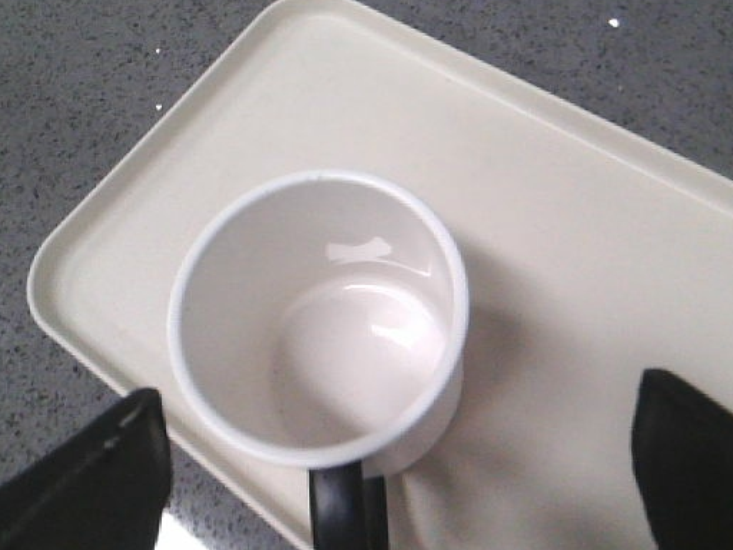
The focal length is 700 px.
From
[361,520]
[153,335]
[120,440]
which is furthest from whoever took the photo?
[153,335]

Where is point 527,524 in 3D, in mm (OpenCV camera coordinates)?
(60, 93, 268)

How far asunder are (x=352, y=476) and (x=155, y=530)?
0.104m

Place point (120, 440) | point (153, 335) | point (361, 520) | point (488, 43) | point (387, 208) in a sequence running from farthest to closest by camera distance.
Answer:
point (488, 43) > point (153, 335) > point (387, 208) > point (361, 520) > point (120, 440)

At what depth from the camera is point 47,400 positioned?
319mm

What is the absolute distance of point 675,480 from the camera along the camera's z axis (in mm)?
101

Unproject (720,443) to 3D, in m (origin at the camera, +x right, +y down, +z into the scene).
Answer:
(0.044, 0.021, 0.088)

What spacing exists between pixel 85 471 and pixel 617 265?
0.256 m

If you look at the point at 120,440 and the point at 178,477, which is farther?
the point at 178,477

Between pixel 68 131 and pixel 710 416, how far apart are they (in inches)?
14.14

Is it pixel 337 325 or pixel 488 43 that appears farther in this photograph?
pixel 488 43

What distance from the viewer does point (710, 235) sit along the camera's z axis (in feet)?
0.982

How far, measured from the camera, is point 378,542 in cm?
23.7

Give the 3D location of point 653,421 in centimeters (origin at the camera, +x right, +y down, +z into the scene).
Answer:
(4.3, 2.2, 10.7)

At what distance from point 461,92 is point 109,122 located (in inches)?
7.26

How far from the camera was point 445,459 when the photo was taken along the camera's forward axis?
0.922 ft

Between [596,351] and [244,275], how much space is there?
145mm

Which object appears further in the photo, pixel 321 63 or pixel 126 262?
pixel 321 63

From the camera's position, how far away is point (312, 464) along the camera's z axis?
0.653ft

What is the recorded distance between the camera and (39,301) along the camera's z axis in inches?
12.95

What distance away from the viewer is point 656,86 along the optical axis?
335 millimetres

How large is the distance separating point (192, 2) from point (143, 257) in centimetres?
16.0

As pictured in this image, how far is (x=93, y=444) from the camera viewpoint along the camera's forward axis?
95mm
